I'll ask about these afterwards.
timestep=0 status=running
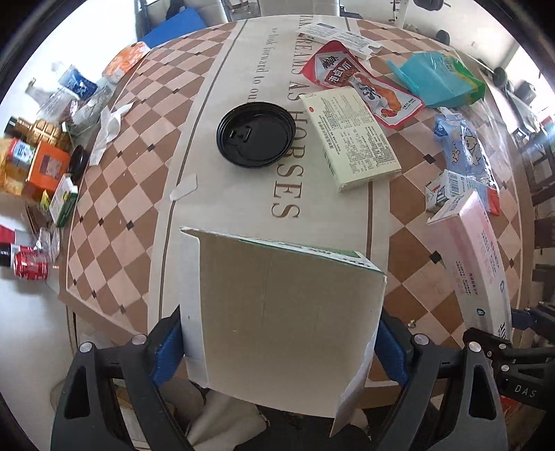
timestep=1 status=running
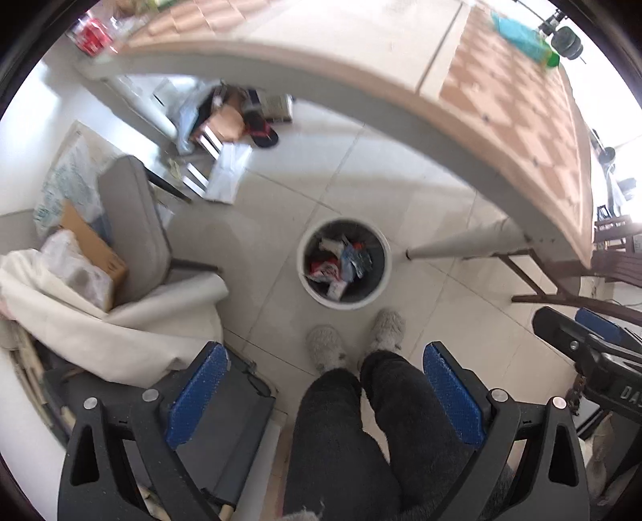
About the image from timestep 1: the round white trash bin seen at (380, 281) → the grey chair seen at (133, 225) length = 65.9 centimeters
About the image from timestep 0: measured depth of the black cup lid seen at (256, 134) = 23.7 centimeters
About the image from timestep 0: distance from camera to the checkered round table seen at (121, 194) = 26.4 centimeters
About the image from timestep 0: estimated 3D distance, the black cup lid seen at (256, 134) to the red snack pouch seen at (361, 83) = 17.0 centimeters
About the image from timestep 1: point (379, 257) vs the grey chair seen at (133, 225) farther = point (379, 257)
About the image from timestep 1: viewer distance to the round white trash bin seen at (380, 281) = 65.9 centimeters
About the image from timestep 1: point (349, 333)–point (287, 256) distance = 36.5 centimeters
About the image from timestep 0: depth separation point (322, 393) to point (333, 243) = 14.6 centimeters
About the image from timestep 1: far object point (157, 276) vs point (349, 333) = point (349, 333)
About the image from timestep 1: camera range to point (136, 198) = 45.5 centimeters
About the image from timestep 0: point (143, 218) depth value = 25.0 centimeters
